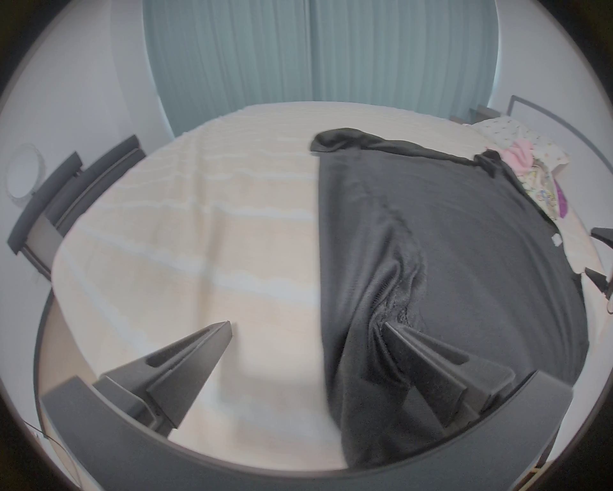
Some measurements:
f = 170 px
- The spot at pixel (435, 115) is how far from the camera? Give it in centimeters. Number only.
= 98.7
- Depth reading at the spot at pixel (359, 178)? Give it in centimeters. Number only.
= 18.7
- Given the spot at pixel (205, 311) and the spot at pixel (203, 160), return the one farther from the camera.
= spot at pixel (203, 160)
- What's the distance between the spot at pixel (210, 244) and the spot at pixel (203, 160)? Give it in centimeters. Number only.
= 23.8
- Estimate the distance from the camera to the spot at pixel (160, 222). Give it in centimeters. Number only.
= 16.6
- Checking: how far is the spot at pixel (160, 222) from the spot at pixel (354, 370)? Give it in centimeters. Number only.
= 24.8
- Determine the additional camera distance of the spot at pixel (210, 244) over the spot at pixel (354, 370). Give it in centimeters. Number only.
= 6.4
